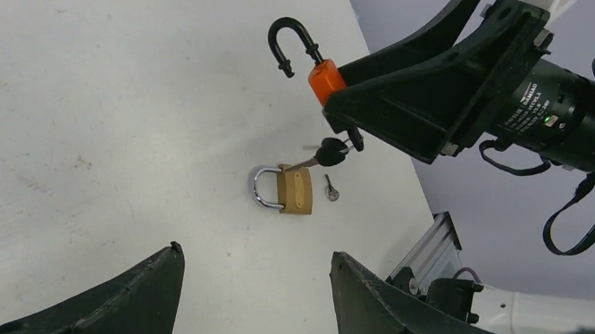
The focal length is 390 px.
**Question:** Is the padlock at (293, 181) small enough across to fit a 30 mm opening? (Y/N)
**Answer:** N

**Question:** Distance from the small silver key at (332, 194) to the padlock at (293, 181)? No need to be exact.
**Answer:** Between the padlock at (293, 181) and the small silver key at (332, 194), the distance is 98 mm.

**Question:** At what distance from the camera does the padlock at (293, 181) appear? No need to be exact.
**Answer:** The padlock at (293, 181) lies at roughly 522 mm from the camera.

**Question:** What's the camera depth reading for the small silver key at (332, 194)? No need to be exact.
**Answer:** The small silver key at (332, 194) sits 594 mm from the camera.

